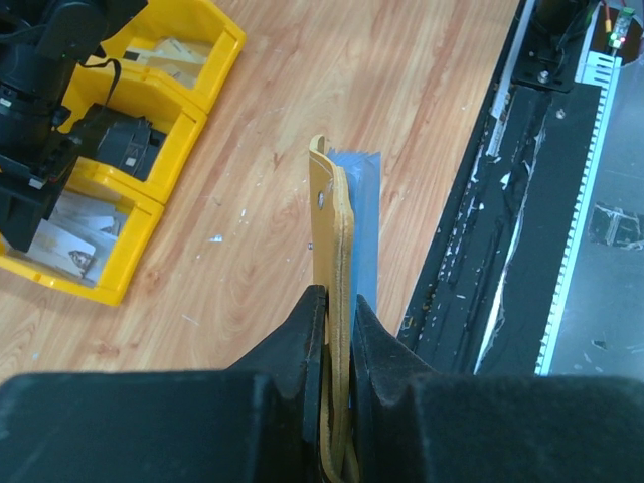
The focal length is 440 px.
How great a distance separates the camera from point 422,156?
1.640ft

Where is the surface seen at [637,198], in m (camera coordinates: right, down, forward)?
(0.343, -0.047, 0.453)

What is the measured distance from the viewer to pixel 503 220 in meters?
0.465

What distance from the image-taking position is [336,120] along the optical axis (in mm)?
527

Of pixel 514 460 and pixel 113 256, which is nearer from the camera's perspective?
pixel 514 460

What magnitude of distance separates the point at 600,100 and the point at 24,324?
708 millimetres

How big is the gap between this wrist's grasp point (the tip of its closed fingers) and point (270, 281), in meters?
0.333

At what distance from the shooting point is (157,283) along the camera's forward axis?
49.1 cm

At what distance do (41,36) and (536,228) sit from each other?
0.465 meters

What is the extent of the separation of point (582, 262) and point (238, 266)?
0.367m

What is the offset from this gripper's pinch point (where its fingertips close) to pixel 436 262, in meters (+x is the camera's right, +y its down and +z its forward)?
(0.117, 0.002, 0.315)

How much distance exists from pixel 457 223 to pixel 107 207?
1.314 feet

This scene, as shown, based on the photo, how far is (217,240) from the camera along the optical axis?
49.8 centimetres

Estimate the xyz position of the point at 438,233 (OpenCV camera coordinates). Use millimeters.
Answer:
(128, -8, 473)

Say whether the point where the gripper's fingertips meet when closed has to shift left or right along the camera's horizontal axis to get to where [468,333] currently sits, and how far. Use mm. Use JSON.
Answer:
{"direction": "right", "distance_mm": 142}

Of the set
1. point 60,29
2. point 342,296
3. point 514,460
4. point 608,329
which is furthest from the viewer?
point 608,329

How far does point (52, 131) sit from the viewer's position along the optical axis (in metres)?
0.403

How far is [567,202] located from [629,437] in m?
0.498

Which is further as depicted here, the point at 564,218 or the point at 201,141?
the point at 201,141

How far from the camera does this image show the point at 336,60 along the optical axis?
0.554 m

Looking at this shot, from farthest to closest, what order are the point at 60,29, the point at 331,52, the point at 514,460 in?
the point at 331,52 > the point at 60,29 > the point at 514,460

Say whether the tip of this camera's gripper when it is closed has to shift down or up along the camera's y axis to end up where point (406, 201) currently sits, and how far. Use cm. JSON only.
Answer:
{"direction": "up", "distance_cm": 6.5}

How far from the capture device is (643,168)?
18.21 inches

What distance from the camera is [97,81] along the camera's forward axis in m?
0.512

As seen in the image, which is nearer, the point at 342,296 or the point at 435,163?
the point at 342,296

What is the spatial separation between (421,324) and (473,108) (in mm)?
266

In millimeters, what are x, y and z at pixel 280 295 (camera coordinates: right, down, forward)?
(-44, 58, 470)
